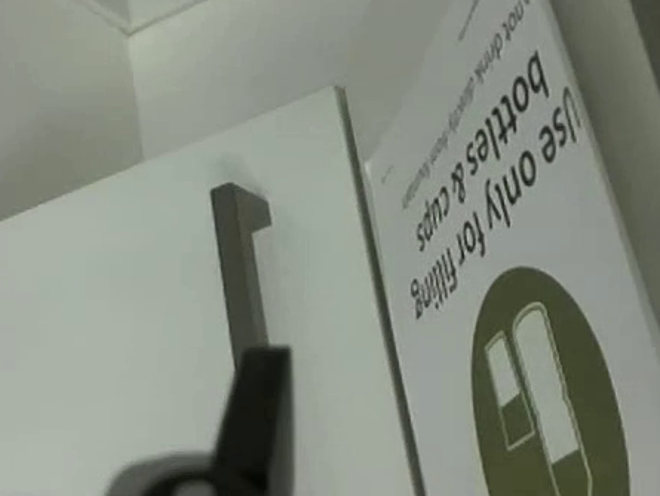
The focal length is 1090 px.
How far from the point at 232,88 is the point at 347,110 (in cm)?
39.9

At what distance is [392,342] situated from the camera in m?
0.49

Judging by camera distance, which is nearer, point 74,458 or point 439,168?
point 439,168

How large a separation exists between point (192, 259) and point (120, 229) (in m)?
0.05

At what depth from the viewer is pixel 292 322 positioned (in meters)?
0.51

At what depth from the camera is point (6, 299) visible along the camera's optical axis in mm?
595

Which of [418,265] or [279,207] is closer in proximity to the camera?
[418,265]

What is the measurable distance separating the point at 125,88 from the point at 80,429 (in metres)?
0.47

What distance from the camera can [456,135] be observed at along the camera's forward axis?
1.220ft

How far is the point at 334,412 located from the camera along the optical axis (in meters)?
0.49

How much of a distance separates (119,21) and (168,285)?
1.614 ft

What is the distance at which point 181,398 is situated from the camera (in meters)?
0.53

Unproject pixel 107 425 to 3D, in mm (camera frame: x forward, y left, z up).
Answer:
(545, 110, -88)

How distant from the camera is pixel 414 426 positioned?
1.420ft

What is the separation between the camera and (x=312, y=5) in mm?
905

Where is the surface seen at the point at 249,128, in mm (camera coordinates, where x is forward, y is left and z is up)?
(555, 40, 61)
